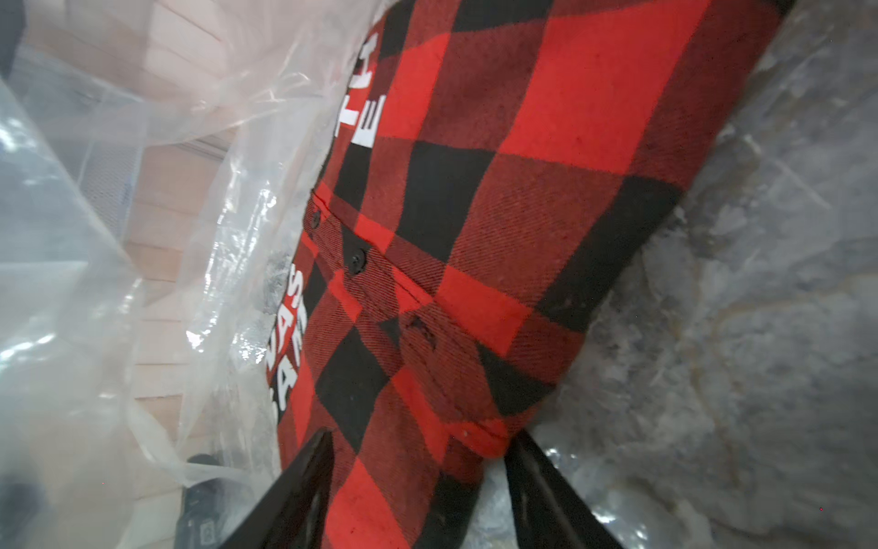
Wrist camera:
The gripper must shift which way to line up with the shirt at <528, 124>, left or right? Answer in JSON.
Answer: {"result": "right"}
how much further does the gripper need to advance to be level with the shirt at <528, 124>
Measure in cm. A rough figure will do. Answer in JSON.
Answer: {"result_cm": 4}
